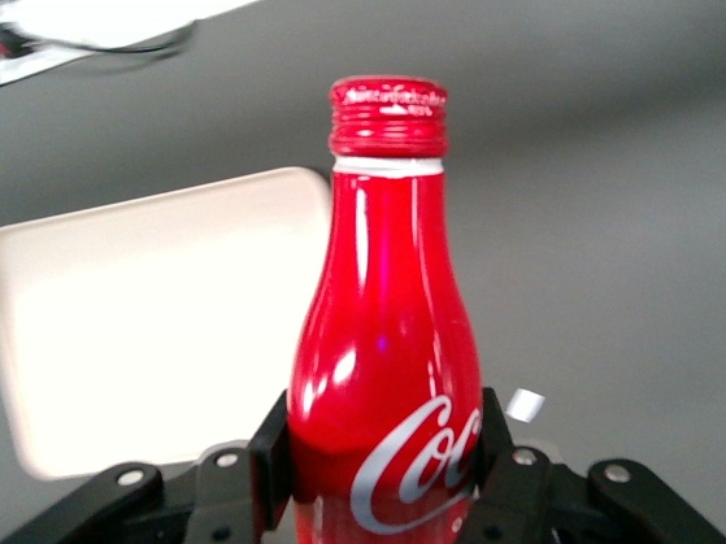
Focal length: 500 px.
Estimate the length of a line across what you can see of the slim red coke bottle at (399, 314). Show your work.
Physical size ≈ 3.7 cm
Edges: (308, 314), (465, 314)
Size in the image = 465 − 308 = 157 px
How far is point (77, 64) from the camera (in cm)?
50.1
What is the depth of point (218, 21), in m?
0.482
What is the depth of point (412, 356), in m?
0.108
